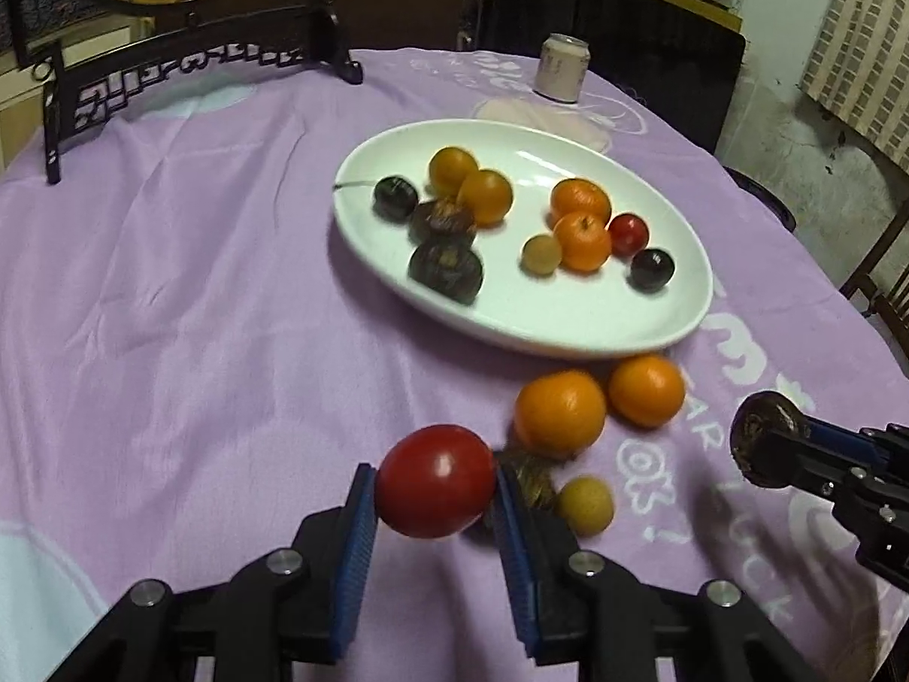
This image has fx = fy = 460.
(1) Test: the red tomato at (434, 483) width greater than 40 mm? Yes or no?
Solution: no
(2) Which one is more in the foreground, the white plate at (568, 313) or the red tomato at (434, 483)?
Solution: the red tomato
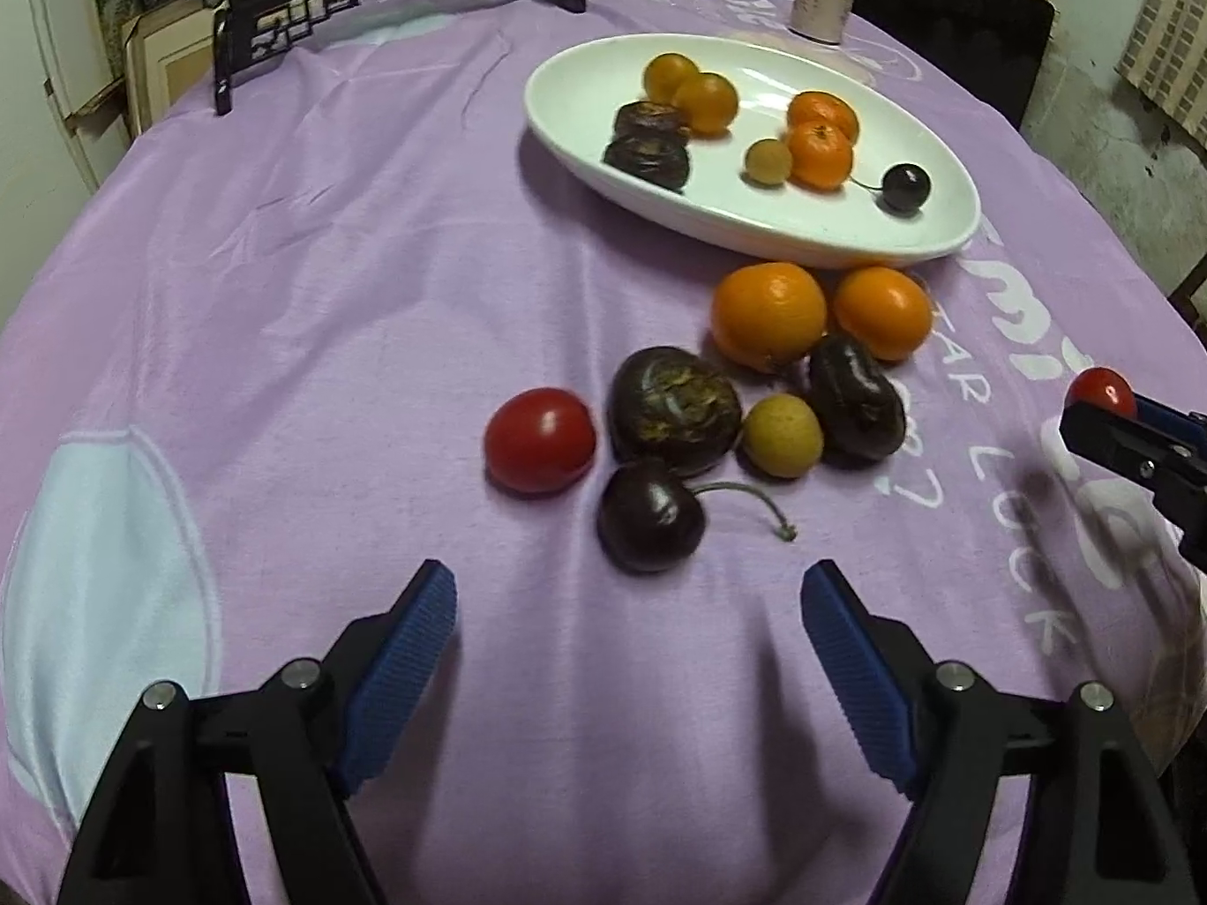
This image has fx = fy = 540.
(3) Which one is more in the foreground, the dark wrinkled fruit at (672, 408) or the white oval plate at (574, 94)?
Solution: the dark wrinkled fruit
